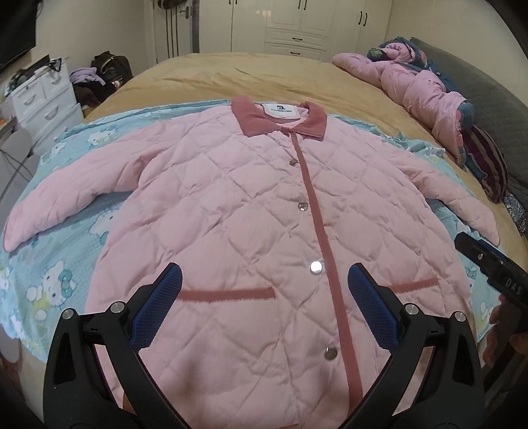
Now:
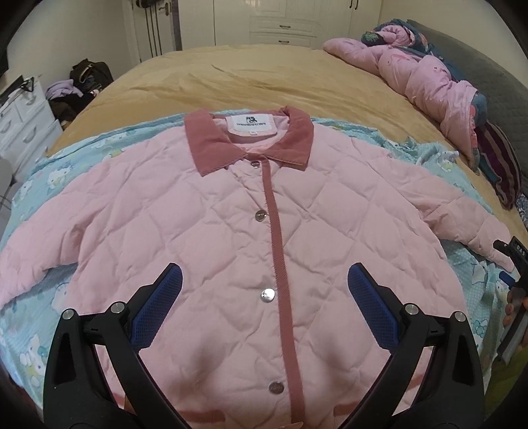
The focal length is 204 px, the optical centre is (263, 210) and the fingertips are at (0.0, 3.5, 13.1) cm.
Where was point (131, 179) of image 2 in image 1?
[190, 133]
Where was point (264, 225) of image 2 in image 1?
[296, 168]
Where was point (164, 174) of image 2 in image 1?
[218, 133]
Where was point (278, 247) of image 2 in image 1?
[308, 180]
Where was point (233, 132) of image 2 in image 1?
[268, 114]
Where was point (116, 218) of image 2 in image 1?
[180, 155]
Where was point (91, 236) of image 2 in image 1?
[156, 165]
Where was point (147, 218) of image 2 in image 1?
[206, 158]
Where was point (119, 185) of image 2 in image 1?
[180, 136]
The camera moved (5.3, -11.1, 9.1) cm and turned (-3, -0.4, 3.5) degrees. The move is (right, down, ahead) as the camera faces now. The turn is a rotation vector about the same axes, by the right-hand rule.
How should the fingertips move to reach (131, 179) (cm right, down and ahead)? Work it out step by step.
Same point in image 1: (190, 133)
Lens distortion: too large to triangulate
Depth by eye ≈ 26.4 cm
Right of the camera ≈ -20.5 cm
Down from the camera ≈ -4.8 cm
Offset = (right, down, depth) - fingertips = (-20.5, -4.8, 26.4) - (0.0, 3.5, 13.1) = (-20.5, -8.3, 13.3) cm
Between the fingers? no
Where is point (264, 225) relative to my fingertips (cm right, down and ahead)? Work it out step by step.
Same point in image 1: (296, 168)
Lens distortion: small
Without the rotation = (296, 168) rotated by (3, 0.4, -3.5) degrees = (295, 155)
Shift in y = 155 - 225 = -70 px
Pixels from centre = 155 - 210 = -55 px
Depth = (focal length × move down - pixels from centre × move ahead) / shift = (204 × (-11.1) - (-55) × 9.1) / (-70) = (-2264.4 - (-500.5)) / (-70) = -1763.9 / (-70) = 25.2 cm
Right of the camera = (x - centre x) × depth / focal length = (264 - 263) × 25.2 / 204 = 0.1 cm
Down from the camera = (y - centre y) × depth / focal length = (225 - 210) × 25.2 / 204 = 1.9 cm
Offset = (right, down, depth) - fingertips = (0.1, 1.9, 25.2) - (0.0, 3.5, 13.1) = (0.1, -1.6, 12.1) cm
Between the fingers? no
